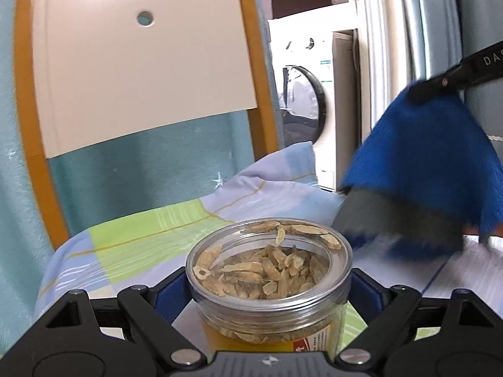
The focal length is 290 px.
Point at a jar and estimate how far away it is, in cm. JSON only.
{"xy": [306, 321], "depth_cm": 10.5}
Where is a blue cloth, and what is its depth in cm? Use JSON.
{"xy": [428, 154], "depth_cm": 22.5}
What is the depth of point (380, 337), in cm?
6.7
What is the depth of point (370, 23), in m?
1.109
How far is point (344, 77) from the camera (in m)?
1.308
